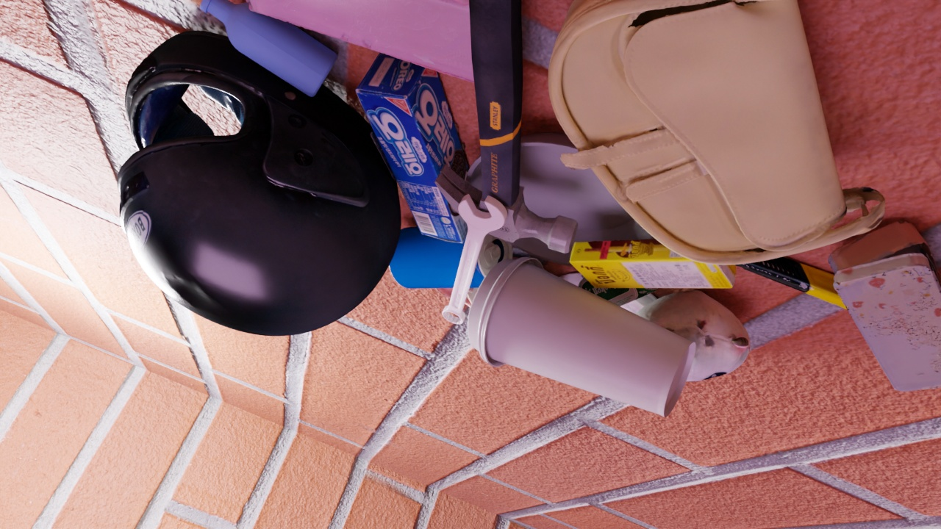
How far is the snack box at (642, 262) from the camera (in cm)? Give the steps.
Edge pixels: (572, 266), (733, 266)
Real span parallel to the image plane ~ 15.9 cm
Span in the image = 733 - 572 = 161 px
Focal length ~ 670 px
Distance from the camera = focal length * real span / span in the image = 670 * 15.9 / 161 = 66.2 cm
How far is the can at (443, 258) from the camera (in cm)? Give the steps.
Edge pixels: (398, 241), (511, 257)
Real span parallel to the image plane ~ 14.0 cm
Span in the image = sqrt((511 - 398)**2 + (257 - 241)**2) = 114 px
Distance from the camera = focal length * real span / span in the image = 670 * 14.0 / 114 = 82.3 cm
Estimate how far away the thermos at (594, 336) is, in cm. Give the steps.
Edge pixels: (476, 292), (680, 394)
Real span parallel to the image plane ~ 24.7 cm
Span in the image = sqrt((680 - 476)**2 + (394 - 292)**2) = 228 px
Distance from the camera = focal length * real span / span in the image = 670 * 24.7 / 228 = 72.6 cm
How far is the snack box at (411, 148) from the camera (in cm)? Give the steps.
Edge pixels: (383, 54), (461, 242)
Real span parallel to the image plane ~ 20.8 cm
Span in the image = sqrt((461 - 383)**2 + (242 - 54)**2) = 204 px
Distance from the camera = focal length * real span / span in the image = 670 * 20.8 / 204 = 68.3 cm
